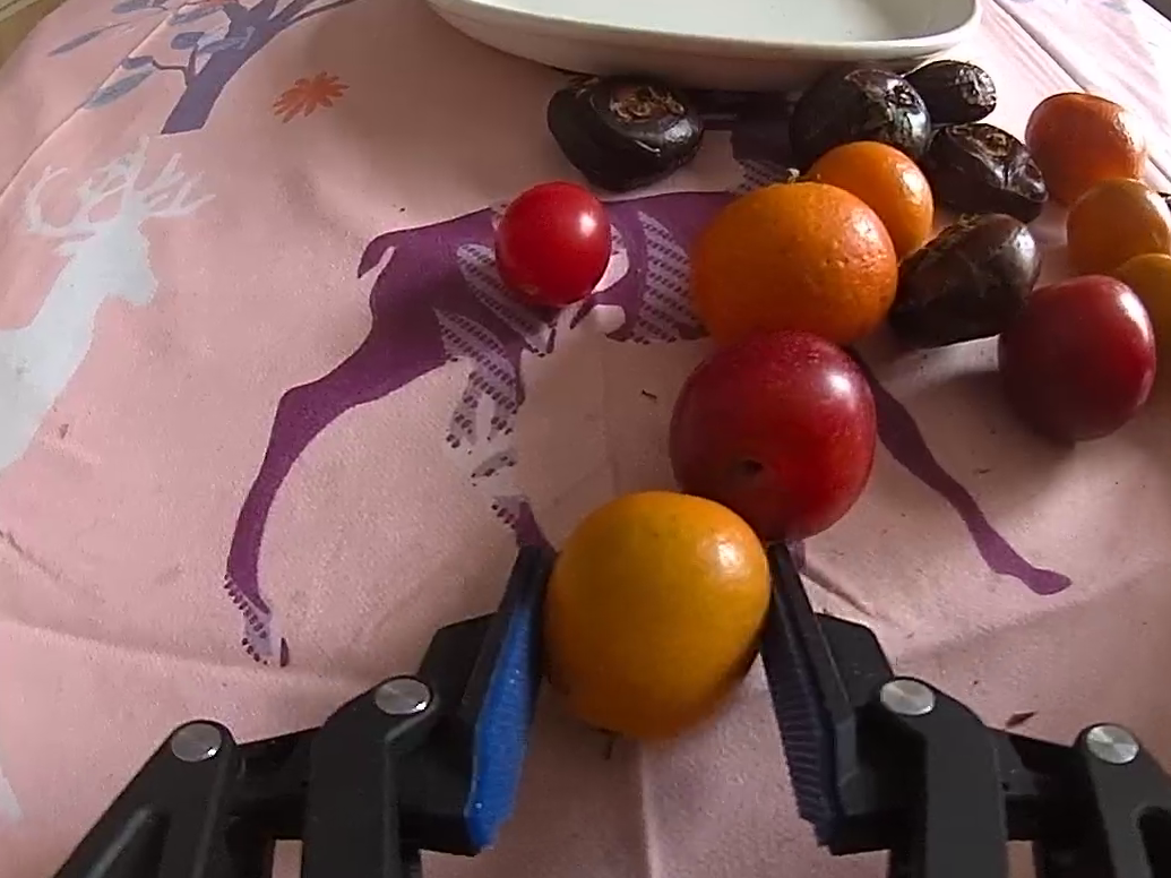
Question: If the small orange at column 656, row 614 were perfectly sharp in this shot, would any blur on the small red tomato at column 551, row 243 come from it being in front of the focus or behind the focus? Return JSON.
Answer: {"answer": "behind the focus"}

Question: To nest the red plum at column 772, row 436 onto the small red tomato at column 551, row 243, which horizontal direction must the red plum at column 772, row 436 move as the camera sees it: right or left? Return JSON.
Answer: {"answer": "left"}

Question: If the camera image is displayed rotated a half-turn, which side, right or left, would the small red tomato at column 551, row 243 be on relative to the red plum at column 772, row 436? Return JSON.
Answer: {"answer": "right"}

